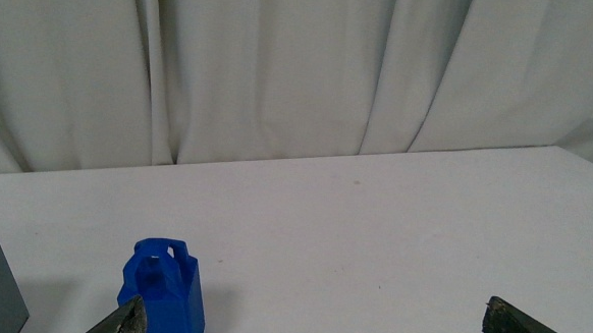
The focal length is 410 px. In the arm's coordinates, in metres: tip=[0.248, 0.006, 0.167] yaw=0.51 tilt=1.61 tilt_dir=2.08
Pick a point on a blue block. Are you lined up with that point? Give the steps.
Blue block: pixel (166, 312)
Spot straight below the gripper: below the picture
Offset right in the picture ≈ -0.081 m
Offset up in the picture ≈ 0.131 m
Picture right, in the arm's axes = (cos(yaw), sin(yaw)) = (cos(0.51), sin(0.51)) = (0.873, 0.488)
Picture up, in the arm's axes = (-sin(yaw), cos(yaw)) = (-0.488, 0.873)
Move = offset right × picture right + offset up × picture up = -0.081 × (0.873, 0.488) + 0.131 × (-0.488, 0.873) = (-0.135, 0.075) m
Target = tip + move = (0.248, 0.006) + (-0.135, 0.075) = (0.113, 0.081) m
Distance to move = √((-0.135)² + 0.075²) = 0.154 m
Lined up (within 0.02 m)? 0.154 ≥ 0.02, so no
